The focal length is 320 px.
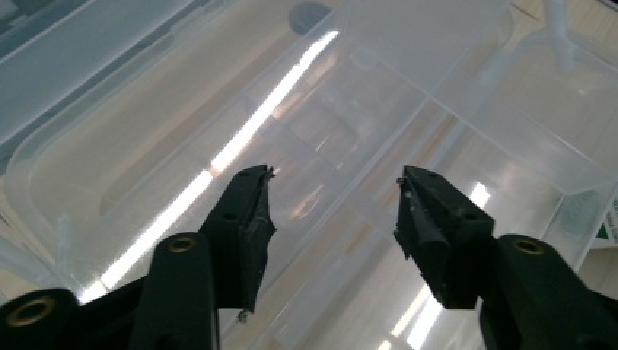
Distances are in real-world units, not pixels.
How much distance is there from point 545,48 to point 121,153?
1.470ft

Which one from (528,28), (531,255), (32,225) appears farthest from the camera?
(528,28)

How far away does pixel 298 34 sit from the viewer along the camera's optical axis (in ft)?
1.075

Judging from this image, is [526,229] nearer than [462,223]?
No

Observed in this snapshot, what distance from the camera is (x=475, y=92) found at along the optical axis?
12.64 inches

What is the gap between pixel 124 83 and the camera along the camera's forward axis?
29.4cm

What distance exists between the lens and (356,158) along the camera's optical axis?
287 millimetres

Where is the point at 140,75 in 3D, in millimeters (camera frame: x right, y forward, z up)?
(-160, 299, 95)

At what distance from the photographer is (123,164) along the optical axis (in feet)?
0.882

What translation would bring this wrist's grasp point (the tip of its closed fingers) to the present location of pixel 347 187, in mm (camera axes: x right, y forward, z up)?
(24, 163, -3)

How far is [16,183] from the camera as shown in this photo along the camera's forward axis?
0.258 meters

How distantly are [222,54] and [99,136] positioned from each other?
0.442 ft

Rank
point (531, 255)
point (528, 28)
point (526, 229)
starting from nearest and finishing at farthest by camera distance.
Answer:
point (531, 255)
point (526, 229)
point (528, 28)

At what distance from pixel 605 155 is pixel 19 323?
42.5cm

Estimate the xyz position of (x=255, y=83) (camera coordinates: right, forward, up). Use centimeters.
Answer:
(-5.1, 30.4, 8.8)

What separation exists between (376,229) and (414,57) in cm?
18.8

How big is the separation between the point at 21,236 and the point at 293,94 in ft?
0.826

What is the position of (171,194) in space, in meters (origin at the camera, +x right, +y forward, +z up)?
(-0.115, 0.262, -0.016)

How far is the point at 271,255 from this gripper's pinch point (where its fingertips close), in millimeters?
155

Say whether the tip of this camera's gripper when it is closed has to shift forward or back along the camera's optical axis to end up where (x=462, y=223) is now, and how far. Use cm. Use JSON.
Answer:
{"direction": "back", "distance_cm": 4.2}

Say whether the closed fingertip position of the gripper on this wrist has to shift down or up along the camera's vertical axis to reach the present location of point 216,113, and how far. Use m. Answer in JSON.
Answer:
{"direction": "up", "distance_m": 0.065}

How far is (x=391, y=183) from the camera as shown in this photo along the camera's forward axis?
28.2 cm

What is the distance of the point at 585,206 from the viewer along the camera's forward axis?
26.7 centimetres

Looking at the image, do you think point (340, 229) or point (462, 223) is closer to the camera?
point (462, 223)

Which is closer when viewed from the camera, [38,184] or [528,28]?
[38,184]

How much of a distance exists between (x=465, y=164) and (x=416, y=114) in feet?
0.215

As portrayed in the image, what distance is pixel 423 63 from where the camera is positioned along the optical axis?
1.076 ft
